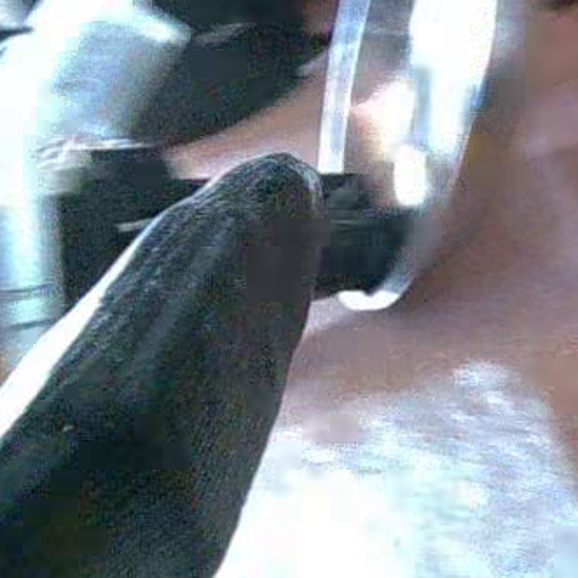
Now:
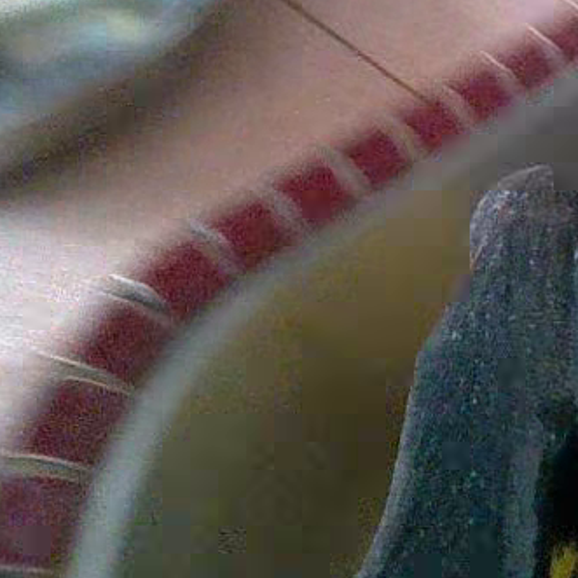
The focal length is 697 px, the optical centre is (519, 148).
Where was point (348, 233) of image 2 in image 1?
out of view
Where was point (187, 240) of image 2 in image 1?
out of view
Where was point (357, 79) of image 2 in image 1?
out of view
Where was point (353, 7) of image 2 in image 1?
out of view
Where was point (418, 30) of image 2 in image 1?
out of view
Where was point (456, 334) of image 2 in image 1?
on the gripper
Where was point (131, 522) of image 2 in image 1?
out of view
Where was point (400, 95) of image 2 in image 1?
out of view
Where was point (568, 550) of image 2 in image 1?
on the gripper
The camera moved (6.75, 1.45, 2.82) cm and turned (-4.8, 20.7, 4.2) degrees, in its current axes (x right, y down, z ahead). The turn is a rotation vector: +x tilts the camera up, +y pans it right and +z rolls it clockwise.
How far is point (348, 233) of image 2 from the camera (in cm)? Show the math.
Same point in image 1: out of view, so can't triangulate
Depth by eye ≈ 19.0 cm
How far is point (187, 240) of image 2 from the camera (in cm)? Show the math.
Same point in image 1: out of view, so can't triangulate
Depth by eye ≈ 18.1 cm
